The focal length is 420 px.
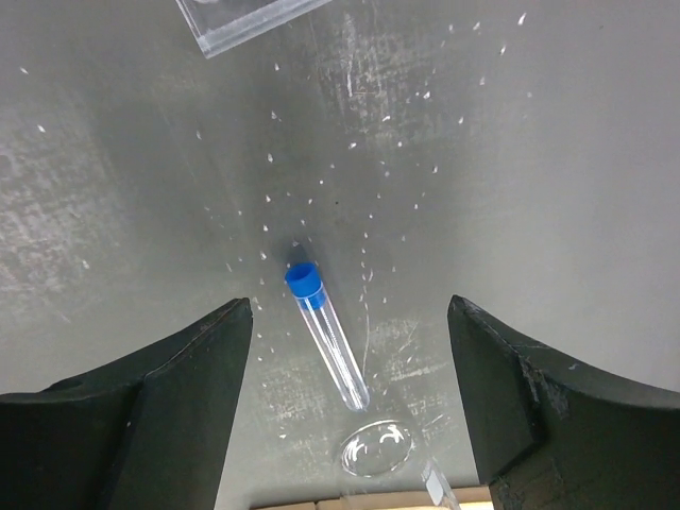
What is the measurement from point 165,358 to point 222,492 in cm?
16.7

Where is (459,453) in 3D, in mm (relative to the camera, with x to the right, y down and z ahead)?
(70, 121, 253)

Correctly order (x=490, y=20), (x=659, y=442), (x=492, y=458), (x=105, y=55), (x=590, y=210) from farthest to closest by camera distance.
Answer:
1. (x=590, y=210)
2. (x=490, y=20)
3. (x=105, y=55)
4. (x=492, y=458)
5. (x=659, y=442)

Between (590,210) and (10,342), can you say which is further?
(590,210)

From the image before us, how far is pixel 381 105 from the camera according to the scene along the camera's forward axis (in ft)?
0.497

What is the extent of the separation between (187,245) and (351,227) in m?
0.064

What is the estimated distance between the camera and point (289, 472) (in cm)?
22.4

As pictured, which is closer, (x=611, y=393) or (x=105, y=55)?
(x=611, y=393)

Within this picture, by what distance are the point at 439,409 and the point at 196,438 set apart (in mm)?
165

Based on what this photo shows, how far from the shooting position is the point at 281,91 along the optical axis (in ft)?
0.464

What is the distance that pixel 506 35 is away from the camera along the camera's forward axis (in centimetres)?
15.1

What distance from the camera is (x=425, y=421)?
23.3cm

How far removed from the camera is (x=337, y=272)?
177mm

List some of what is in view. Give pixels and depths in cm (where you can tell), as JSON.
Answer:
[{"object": "blue cap", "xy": [304, 281], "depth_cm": 16.3}, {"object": "tiny glass beaker", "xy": [377, 449]}]

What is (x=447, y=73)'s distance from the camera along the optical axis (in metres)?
0.152

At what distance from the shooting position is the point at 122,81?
0.423 ft

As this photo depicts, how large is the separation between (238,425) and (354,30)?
179 millimetres

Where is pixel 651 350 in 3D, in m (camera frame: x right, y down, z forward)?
(0.191, 0.059, 0.255)
